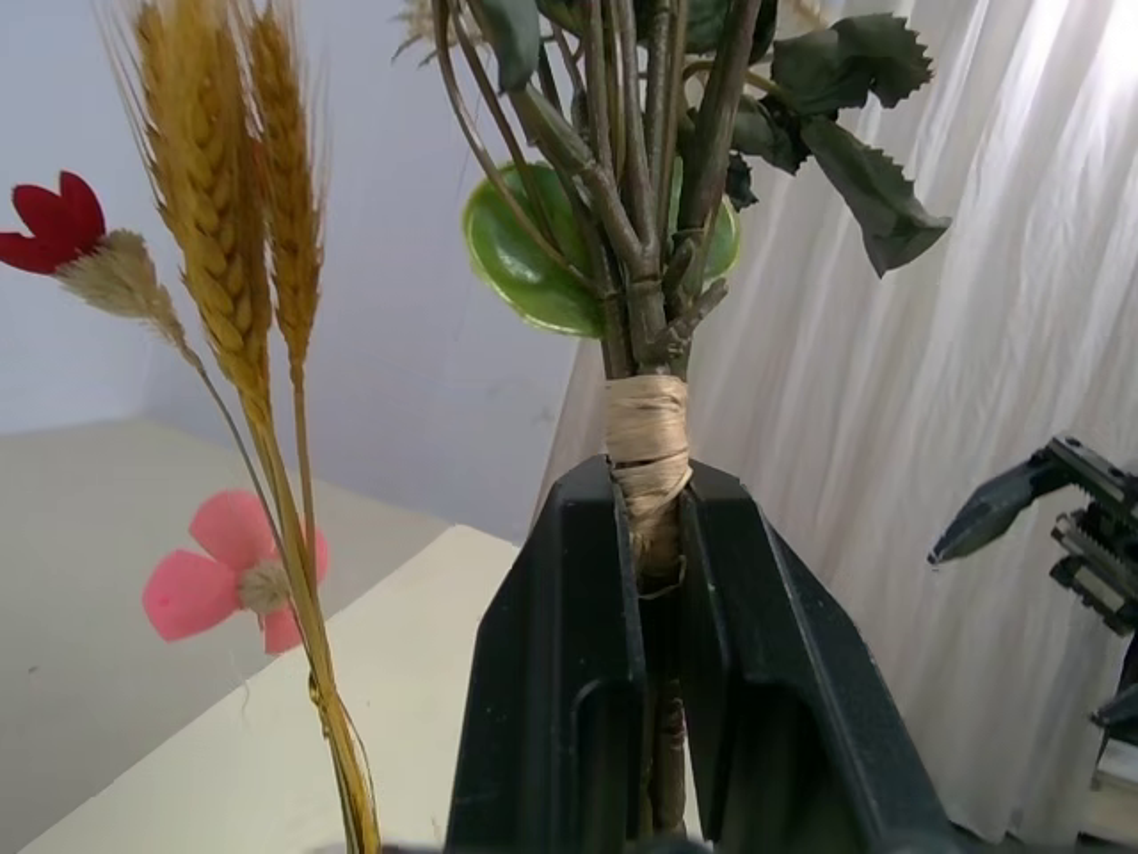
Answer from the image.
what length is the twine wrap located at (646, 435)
25mm
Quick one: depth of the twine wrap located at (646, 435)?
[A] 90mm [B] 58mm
A
